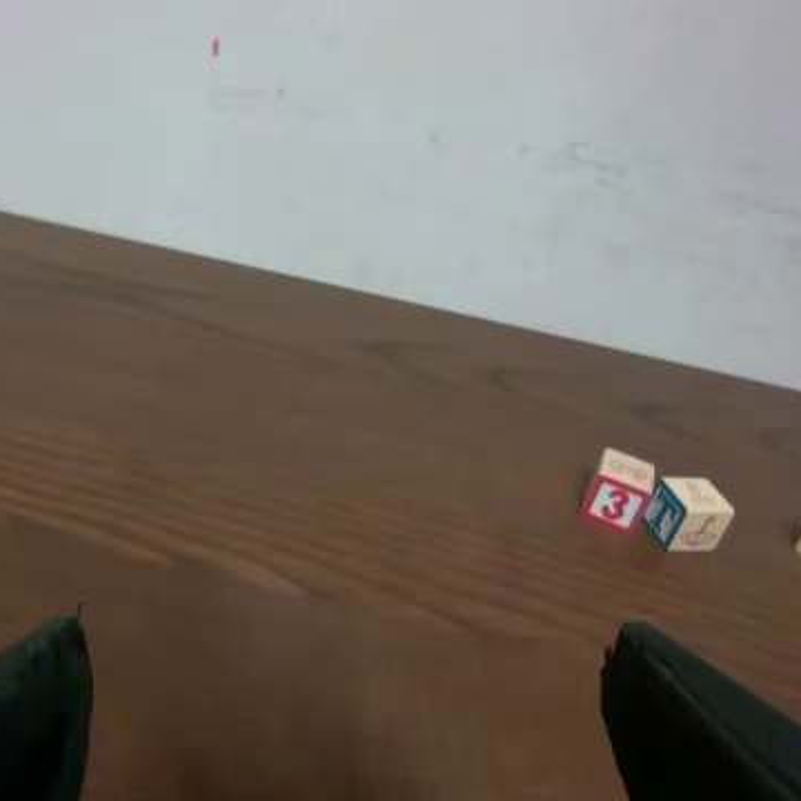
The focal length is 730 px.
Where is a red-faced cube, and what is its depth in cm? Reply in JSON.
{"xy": [619, 492], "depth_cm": 39.2}
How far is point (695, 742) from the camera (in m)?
0.074
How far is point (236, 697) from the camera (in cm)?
27.2
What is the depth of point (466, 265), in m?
0.594
